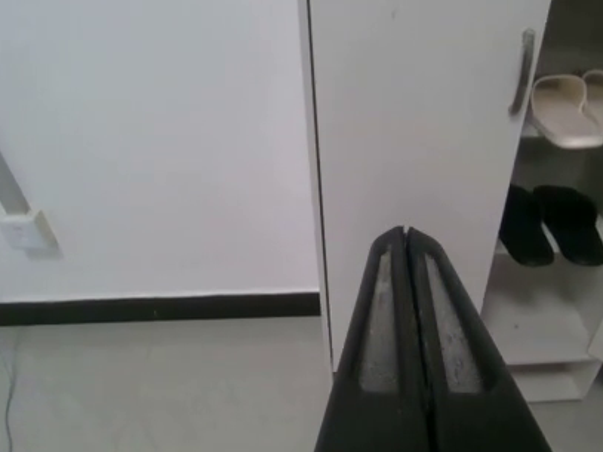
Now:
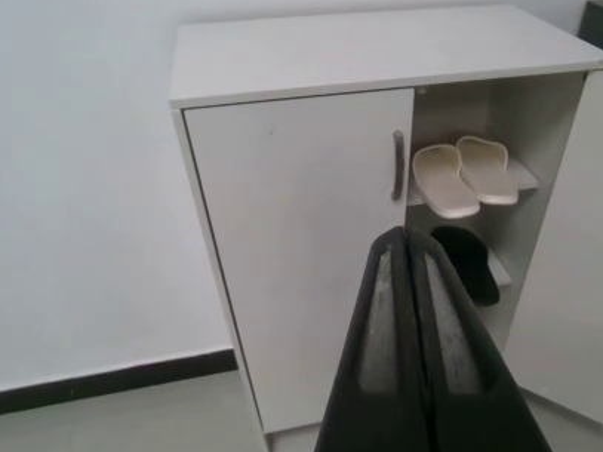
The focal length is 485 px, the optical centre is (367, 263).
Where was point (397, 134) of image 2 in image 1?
[528, 33]
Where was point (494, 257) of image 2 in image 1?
[602, 219]
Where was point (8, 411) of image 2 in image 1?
[99, 321]
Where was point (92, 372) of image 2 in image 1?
[178, 295]
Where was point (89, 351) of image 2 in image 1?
[178, 273]
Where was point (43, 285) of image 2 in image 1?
[146, 197]
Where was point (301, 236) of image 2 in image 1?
[408, 143]
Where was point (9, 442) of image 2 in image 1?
[97, 348]
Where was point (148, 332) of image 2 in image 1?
[234, 262]
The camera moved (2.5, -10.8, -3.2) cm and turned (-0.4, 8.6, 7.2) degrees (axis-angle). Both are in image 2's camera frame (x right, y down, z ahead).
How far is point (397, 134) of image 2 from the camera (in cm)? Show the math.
Match in image 1: (528, 33)
Lens distortion: small
Corrected for the turn = (528, 33) rotated by (0.4, -8.6, -7.2) degrees = (422, 23)
Disparity in y = 23 - 134 = -111 px
Pixels from centre = 23 - 263 = -240 px
Depth = (focal length × move down - pixels from centre × move ahead) / disparity = (485 × (-10.8) - (-240) × (-3.2)) / (-111) = (-5238 - 768) / (-111) = -6006 / (-111) = 54.1 cm
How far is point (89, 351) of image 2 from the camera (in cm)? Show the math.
Match in image 1: (178, 273)
Lens distortion: small
Corrected for the turn = (178, 273) rotated by (0.4, -8.6, -7.2) degrees = (91, 300)
Disparity in y = 300 - 351 = -51 px
Pixels from centre = 300 - 263 = 37 px
Depth = (focal length × move down - pixels from centre × move ahead) / disparity = (485 × (-10.8) - 37 × (-3.2)) / (-51) = (-5238 - (-118.4)) / (-51) = -5119.6 / (-51) = 100.4 cm
